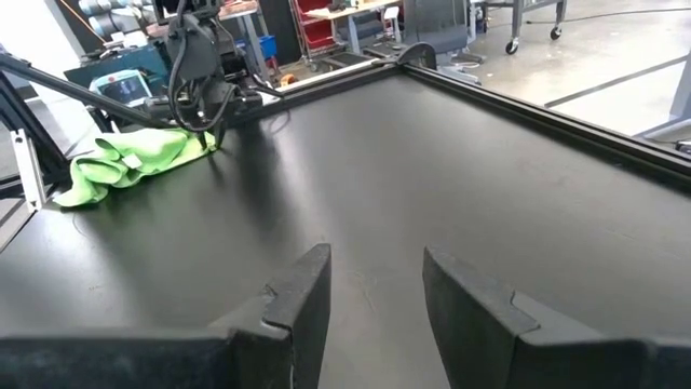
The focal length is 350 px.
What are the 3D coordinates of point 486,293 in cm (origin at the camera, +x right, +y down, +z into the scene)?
(2.9, 2.0, 7.2)

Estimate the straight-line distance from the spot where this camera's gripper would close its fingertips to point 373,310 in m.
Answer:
0.18

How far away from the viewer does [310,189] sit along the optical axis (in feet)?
1.50

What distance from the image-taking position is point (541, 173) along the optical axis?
0.39 m

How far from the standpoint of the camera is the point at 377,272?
311 millimetres

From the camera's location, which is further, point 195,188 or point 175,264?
point 195,188

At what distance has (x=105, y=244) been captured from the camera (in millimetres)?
442

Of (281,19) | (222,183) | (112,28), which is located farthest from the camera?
(281,19)

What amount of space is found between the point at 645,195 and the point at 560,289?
154 millimetres

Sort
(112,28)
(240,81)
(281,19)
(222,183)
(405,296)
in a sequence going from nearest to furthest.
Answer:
(405,296) → (222,183) → (240,81) → (112,28) → (281,19)

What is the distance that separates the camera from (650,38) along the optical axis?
11.293 feet

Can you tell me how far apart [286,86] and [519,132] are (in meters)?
0.53

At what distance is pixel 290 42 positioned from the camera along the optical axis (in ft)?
13.51

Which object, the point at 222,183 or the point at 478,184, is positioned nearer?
the point at 478,184

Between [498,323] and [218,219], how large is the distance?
1.383ft

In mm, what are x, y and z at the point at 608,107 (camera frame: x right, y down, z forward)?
(1902, -643, 2505)

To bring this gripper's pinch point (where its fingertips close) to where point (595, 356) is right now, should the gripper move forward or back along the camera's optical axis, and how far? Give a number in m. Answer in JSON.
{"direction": "back", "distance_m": 0.067}

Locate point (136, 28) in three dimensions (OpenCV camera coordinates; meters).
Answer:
(-1.561, -1.250, 2.582)

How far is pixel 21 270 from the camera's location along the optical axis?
0.43 meters

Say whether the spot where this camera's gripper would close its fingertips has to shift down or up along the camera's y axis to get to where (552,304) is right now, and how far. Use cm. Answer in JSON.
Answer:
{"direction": "down", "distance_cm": 6.0}

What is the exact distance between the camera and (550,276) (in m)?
0.27

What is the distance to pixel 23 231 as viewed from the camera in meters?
0.52

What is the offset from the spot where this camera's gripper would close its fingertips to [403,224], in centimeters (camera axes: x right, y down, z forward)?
(4.9, 1.0, 25.1)

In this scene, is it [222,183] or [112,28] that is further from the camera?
[112,28]

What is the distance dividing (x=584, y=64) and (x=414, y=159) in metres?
3.67

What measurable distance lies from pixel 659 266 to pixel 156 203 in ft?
1.88

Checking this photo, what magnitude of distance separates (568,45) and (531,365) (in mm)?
4667
